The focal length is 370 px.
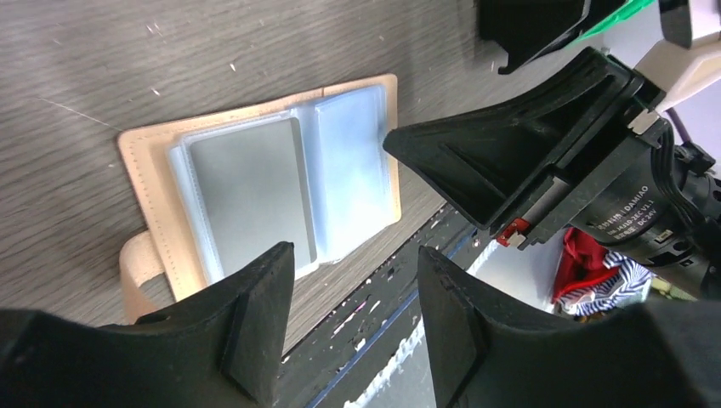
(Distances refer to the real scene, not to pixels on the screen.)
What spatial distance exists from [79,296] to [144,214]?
0.039m

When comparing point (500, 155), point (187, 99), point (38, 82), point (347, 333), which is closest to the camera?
point (38, 82)

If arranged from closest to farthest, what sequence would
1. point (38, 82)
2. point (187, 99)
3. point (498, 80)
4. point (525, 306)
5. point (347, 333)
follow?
point (525, 306) → point (38, 82) → point (187, 99) → point (347, 333) → point (498, 80)

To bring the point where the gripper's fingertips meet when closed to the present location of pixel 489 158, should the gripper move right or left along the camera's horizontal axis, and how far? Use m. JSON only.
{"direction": "right", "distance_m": 0.073}

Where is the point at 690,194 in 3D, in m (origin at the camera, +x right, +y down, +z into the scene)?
(0.155, -0.006, 0.170)

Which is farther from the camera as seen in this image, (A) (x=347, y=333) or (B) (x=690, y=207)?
(A) (x=347, y=333)

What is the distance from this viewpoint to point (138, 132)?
0.461 feet

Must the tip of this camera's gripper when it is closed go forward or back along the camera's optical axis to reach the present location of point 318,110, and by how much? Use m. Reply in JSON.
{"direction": "forward", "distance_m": 0.041}

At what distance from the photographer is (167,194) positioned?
155 millimetres

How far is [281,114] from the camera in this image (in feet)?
0.605

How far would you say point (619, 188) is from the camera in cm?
17.1

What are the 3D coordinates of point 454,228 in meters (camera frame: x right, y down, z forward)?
(0.093, 0.021, 0.364)

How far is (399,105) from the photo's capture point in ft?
0.817

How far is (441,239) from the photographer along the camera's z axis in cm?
35.2

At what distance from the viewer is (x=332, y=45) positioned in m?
0.195

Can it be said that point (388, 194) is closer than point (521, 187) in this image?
No

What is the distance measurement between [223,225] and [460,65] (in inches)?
8.66

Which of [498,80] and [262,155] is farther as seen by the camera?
[498,80]

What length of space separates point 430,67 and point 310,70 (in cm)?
10.9

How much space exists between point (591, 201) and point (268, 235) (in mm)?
165

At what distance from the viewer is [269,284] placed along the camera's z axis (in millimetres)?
108

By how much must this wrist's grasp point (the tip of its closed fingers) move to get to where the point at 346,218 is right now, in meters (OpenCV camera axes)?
(-0.006, -0.011, 0.079)

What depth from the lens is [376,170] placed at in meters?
0.243

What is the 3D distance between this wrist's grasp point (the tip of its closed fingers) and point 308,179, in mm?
73

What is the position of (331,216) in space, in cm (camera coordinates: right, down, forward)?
(-1.7, 0.6, 21.8)

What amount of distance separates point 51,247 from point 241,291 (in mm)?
90

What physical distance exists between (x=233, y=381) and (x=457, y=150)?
16.6 cm
